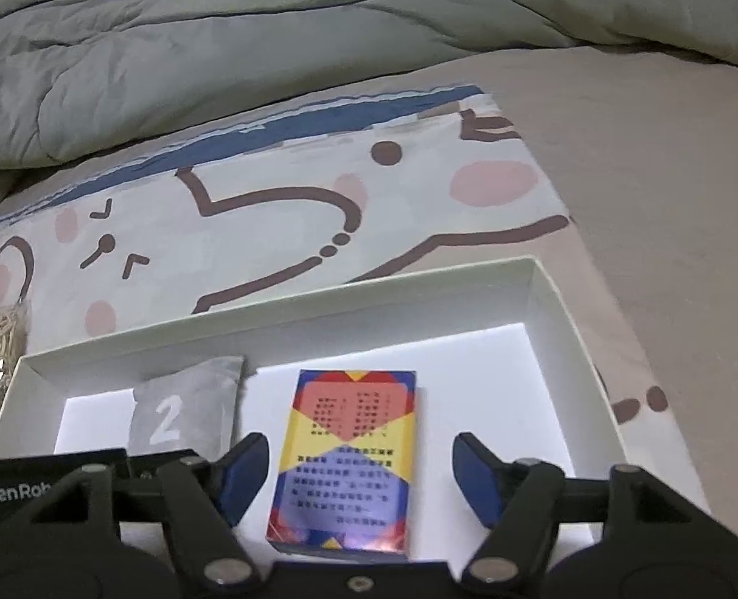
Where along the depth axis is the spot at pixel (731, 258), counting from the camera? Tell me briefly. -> The depth is 262 millimeters.
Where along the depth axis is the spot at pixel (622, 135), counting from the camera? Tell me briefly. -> The depth is 370 millimeters.
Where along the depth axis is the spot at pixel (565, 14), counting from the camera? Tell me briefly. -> The depth is 469 millimeters.
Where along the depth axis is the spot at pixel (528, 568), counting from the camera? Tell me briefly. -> The depth is 53 millimeters.
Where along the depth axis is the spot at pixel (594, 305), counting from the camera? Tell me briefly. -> The depth is 228 millimeters.
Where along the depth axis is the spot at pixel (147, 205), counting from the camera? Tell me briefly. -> The depth is 351 millimeters.
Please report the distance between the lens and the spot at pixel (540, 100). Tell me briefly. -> I'd estimate 422 millimeters.
